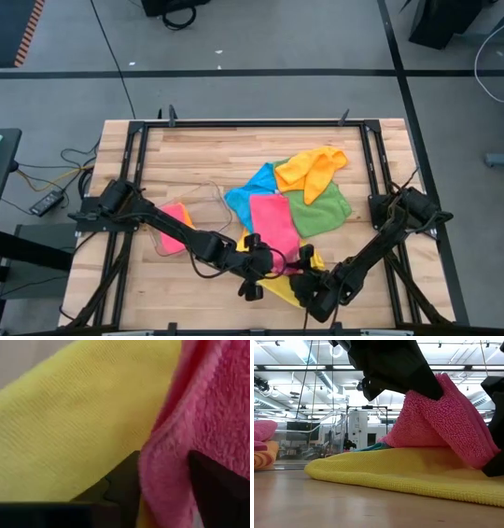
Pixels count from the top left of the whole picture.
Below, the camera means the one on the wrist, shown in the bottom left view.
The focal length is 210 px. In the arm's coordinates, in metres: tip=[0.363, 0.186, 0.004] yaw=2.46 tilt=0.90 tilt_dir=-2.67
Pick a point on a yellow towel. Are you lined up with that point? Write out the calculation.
Yellow towel: pixel (68, 408)
Spot straight below the gripper: (169, 457)
Error right in the picture ~ -0.052 m
Error up in the picture ~ 0.021 m
Picture right, in the arm's axes = (cos(yaw), sin(yaw)) = (cos(2.46), sin(2.46)) = (-0.777, 0.630)
Picture up, in the arm's axes = (-sin(yaw), cos(yaw)) = (-0.630, -0.777)
Move = error right * picture right + error up * picture up = -0.052 * (-0.777, 0.630) + 0.021 * (-0.630, -0.777) = (0.027, -0.049) m
New position = tip + move = (0.363, 0.186) + (0.027, -0.049) = (0.390, 0.137) m
Length of the move = sqrt(0.027**2 + (-0.049)**2) = 0.056 m
Lined up (within 0.02 m)? 0.056 >= 0.02, so no
